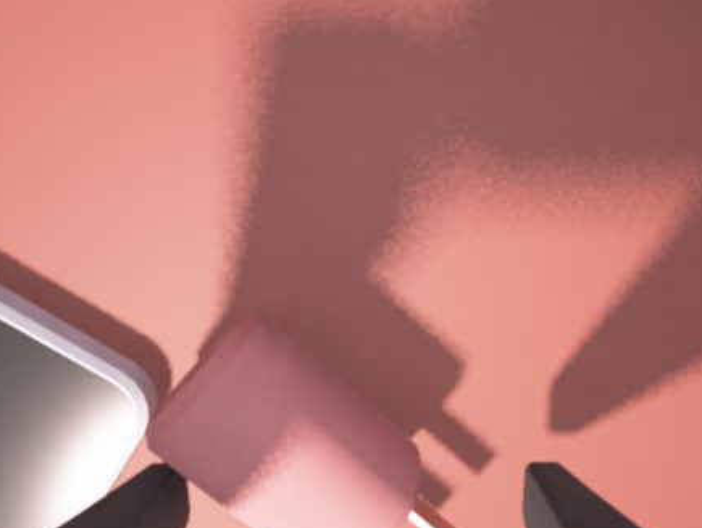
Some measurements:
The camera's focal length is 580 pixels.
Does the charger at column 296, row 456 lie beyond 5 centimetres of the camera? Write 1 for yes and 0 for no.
1
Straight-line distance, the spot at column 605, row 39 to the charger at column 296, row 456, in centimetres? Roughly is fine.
About 9 centimetres.
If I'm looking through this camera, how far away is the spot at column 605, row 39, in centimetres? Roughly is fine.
About 10 centimetres.
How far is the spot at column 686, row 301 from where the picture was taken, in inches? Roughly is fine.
About 4 inches.
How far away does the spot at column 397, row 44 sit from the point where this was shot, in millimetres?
About 104 millimetres.
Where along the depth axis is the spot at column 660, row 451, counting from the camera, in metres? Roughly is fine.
About 0.12 metres.
